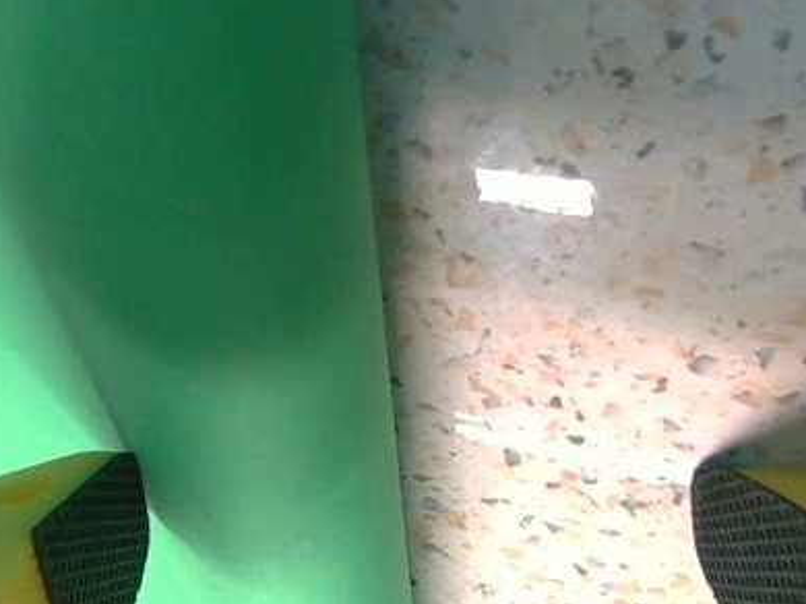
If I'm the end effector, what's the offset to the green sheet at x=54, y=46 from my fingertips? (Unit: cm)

Left 3.6cm, then up 5.1cm, then forward 0.6cm

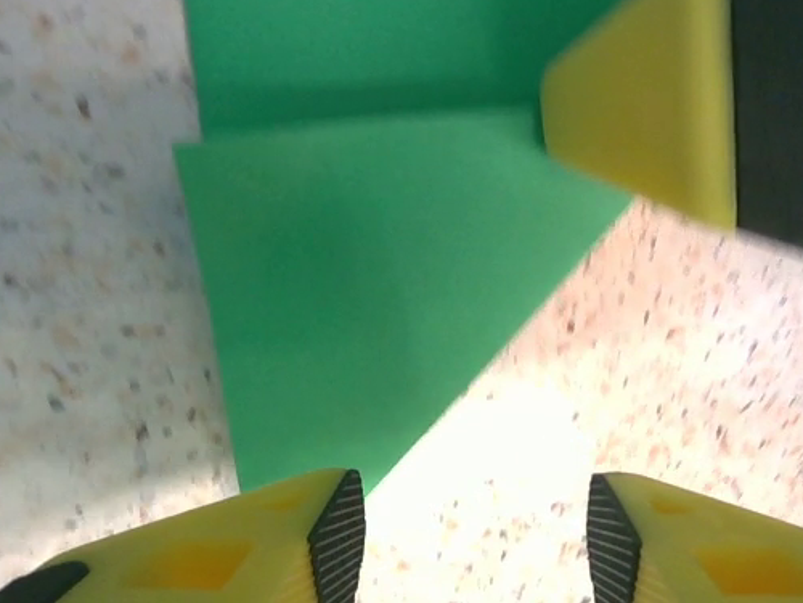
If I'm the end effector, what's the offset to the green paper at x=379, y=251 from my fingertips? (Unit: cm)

Left 1.9cm, then up 2.2cm, then forward 4.0cm

